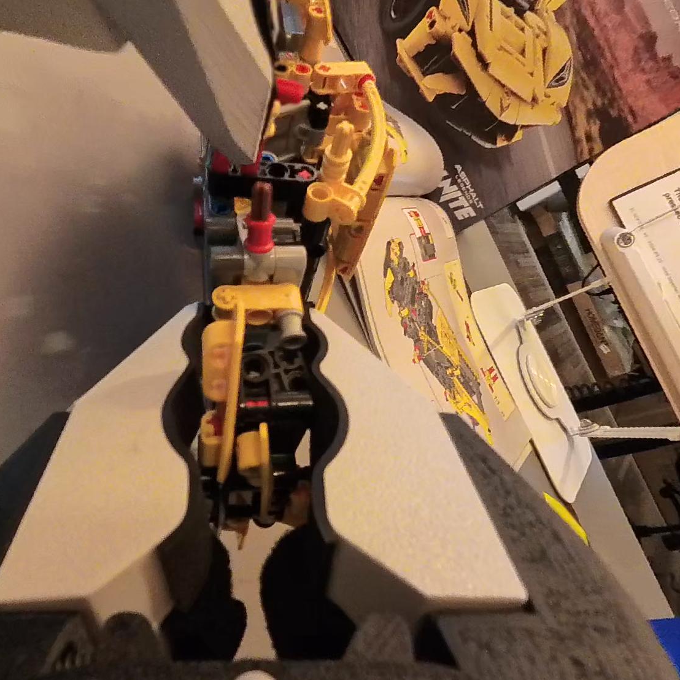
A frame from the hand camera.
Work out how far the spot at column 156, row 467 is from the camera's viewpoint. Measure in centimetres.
Approx. 7.7 cm.
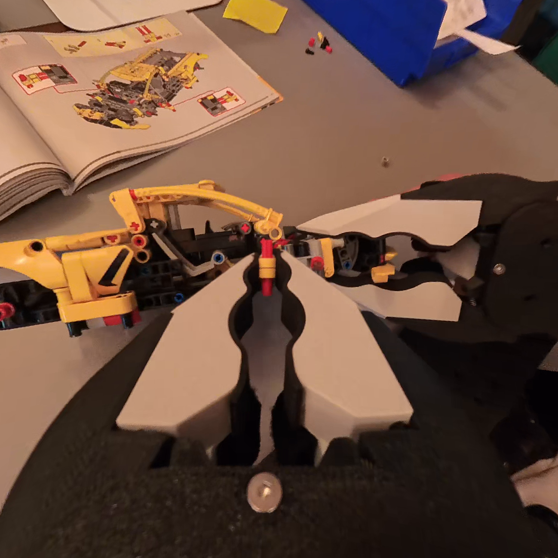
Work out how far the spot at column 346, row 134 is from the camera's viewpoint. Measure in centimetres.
Approx. 37.5 cm.
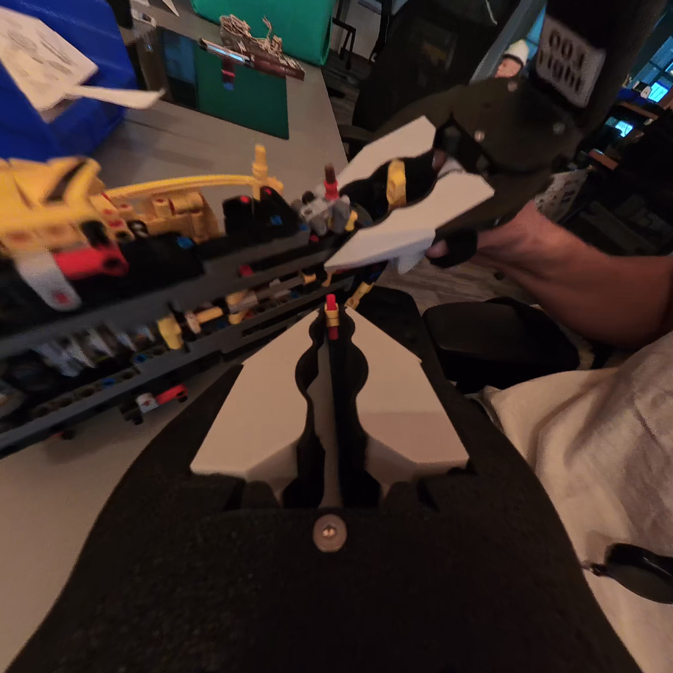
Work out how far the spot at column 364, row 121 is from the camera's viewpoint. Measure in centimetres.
Approx. 103.5 cm.
